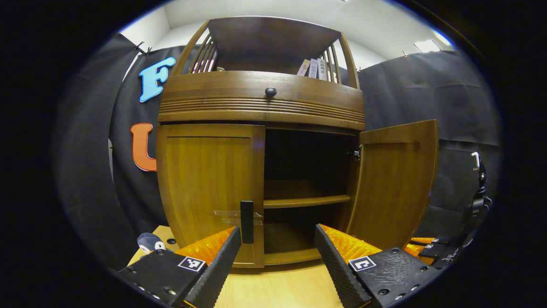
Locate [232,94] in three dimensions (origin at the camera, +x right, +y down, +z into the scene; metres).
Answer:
(-0.092, -0.151, 0.304)

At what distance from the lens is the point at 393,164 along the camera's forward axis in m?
0.253

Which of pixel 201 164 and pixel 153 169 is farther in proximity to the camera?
pixel 153 169

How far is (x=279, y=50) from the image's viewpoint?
612mm

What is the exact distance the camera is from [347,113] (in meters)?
0.345

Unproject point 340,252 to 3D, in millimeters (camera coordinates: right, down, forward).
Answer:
(47, 81, 79)

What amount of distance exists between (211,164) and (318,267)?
0.602m

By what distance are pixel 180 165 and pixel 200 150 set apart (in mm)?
64

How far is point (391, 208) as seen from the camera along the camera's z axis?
23.8 centimetres

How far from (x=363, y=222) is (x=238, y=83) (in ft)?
1.690

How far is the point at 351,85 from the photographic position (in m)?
0.393

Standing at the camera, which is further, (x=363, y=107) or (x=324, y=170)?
(x=324, y=170)

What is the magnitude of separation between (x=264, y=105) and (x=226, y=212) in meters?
0.297

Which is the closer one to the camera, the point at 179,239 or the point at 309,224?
the point at 179,239

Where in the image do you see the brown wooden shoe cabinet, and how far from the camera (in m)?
[264,103], 0.316 m

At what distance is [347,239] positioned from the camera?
0.318 feet

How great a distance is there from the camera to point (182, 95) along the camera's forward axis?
28.4 centimetres

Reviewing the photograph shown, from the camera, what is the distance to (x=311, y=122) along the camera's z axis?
331mm
